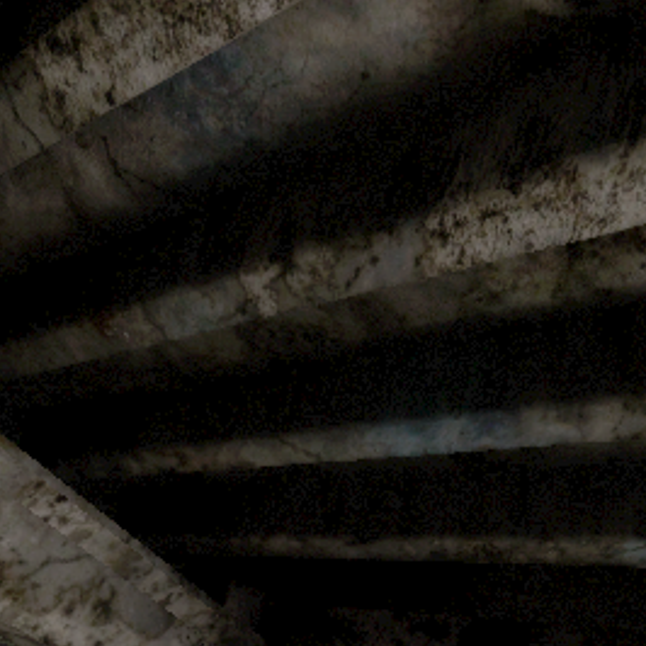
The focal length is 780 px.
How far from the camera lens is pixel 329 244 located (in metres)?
1.45

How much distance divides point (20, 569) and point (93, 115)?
1.48 m

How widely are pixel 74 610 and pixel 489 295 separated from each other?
1636mm

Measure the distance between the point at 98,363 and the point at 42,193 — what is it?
0.66m

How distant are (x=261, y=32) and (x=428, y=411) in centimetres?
85

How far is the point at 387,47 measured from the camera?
4.37 ft

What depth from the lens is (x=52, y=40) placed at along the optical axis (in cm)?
127

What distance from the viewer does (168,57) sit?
1.24 meters

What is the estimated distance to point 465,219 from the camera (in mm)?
1327

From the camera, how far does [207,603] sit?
103 inches

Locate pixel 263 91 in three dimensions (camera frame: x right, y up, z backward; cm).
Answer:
(-12, 40, -145)

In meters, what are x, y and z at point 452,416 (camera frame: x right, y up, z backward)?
(0.27, -0.21, -1.73)

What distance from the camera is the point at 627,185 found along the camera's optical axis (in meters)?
1.21

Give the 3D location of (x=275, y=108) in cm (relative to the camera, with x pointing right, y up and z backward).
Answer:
(-10, 38, -147)

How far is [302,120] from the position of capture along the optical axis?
147cm

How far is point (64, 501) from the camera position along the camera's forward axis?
224 cm

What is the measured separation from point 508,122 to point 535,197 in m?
0.13
